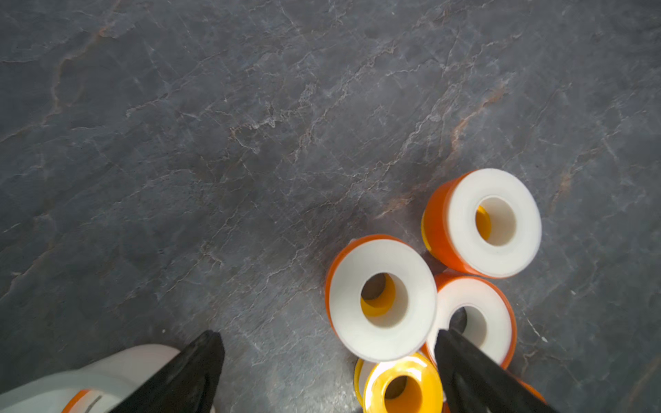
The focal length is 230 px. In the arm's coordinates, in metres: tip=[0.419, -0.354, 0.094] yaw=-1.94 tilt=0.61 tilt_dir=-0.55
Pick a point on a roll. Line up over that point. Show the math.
Roll: pixel (382, 327)
Where the gripper would land: (314, 292)
Error right in the image ≈ 0.038 m
Error up in the image ≈ -0.011 m
Image right, in the arm's axes = (cos(yaw), sin(yaw)) = (cos(-1.94), sin(-1.94)) = (-0.361, -0.933)
Image up, in the arm's axes = (-sin(yaw), cos(yaw)) = (0.933, -0.361)
Move = error right * image right + error up * image up = 0.038 * (-0.361, -0.933) + (-0.011) * (0.933, -0.361) = (-0.024, -0.031) m
Goal = tip + move = (0.419, -0.354) + (-0.024, -0.031) = (0.395, -0.385) m
Distance to move = sqrt((-0.024)^2 + (-0.031)^2) = 0.039 m
Lined up already (within 0.02 m)? 0.039 >= 0.02, so no
